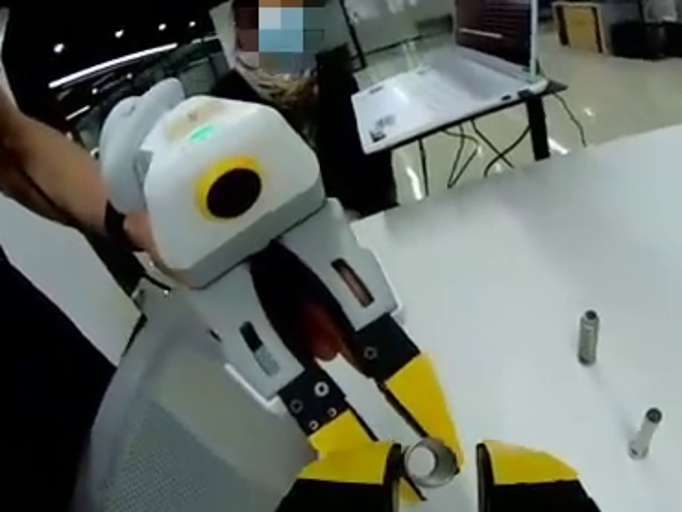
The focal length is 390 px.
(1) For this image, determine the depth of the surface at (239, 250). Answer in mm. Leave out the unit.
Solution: 166
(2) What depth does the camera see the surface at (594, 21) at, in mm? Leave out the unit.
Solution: 3407
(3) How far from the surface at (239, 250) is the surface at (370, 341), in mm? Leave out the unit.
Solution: 68
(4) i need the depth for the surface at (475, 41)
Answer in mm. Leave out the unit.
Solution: 586
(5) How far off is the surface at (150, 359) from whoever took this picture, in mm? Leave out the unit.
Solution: 291
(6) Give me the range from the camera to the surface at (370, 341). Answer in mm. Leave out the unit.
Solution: 154
